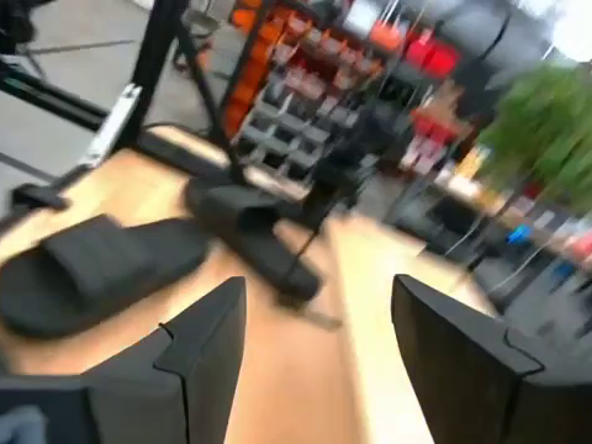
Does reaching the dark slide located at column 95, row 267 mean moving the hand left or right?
Confirmed: left.

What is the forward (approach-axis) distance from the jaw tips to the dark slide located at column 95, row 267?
Around 224 mm to go.

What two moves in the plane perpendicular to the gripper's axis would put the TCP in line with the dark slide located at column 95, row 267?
It's 176 mm to the left and 105 mm down in the gripper's frame.

